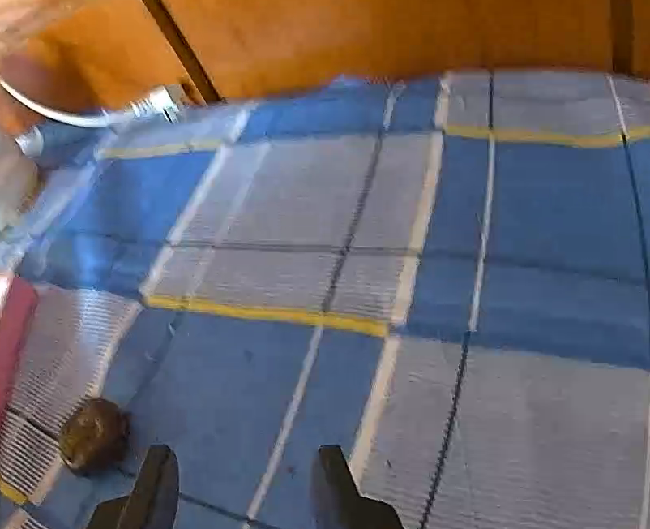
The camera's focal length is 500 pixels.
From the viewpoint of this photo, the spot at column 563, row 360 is 210 mm away.
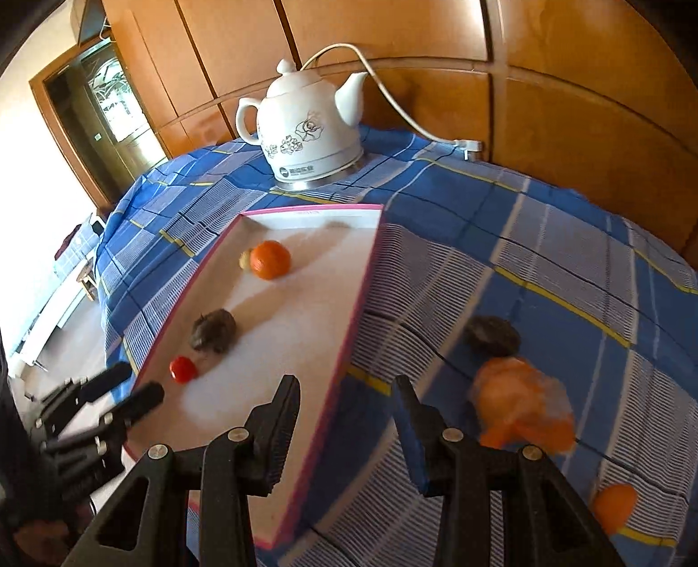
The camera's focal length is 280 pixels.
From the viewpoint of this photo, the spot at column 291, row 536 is 119 mm away.
